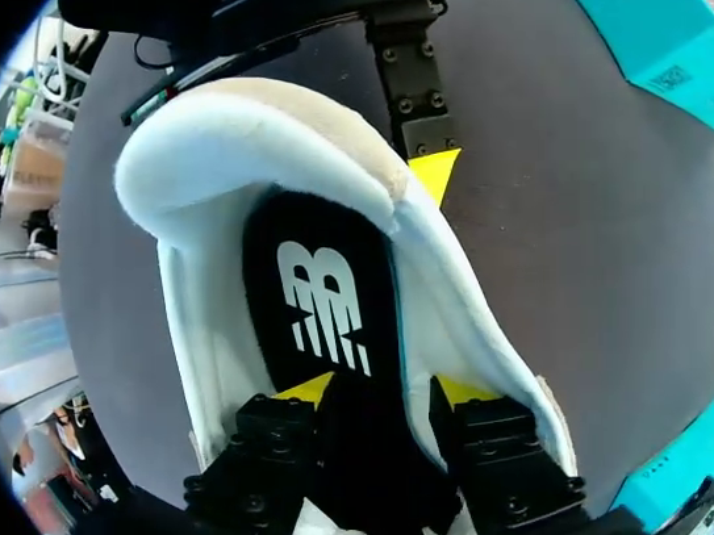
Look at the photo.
Q1. How far away does pixel (526, 455) sit from the point where this was shot? Measure in centimetres.
A1. 5.5 cm

Q2. Along the viewing direction, how far away is pixel (587, 146)? Measure in centimetres.
A2. 12.3 cm

Q3. What's the distance to pixel (505, 251) from the camera position? Measure in centimetres.
A3. 13.6 cm

Q4. Find the distance between pixel (495, 283) and the camera. Measure in centimetres.
A4. 13.7 cm

Q5. What's the as-the-crow-flies distance from pixel (495, 283) to pixel (527, 126)? Measure in centimetres.
A5. 10.0 cm

